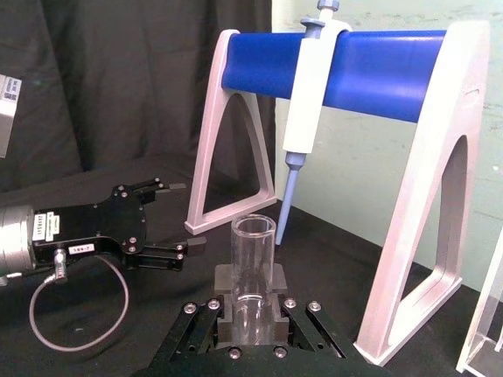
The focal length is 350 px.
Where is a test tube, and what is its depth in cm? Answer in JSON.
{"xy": [254, 230], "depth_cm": 14.5}
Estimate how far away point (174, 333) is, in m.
0.123
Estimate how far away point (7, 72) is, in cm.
59.4
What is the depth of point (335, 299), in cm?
38.3
